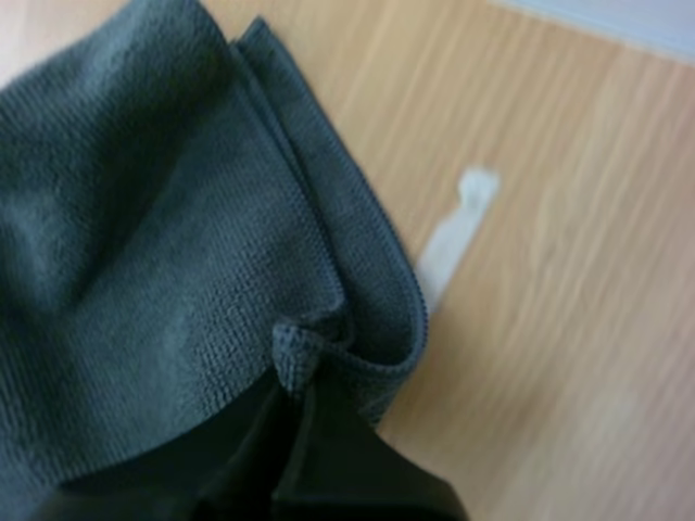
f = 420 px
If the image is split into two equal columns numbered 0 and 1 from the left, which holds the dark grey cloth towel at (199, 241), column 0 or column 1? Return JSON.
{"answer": "column 0"}
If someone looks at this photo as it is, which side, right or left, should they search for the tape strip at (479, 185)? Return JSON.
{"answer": "right"}
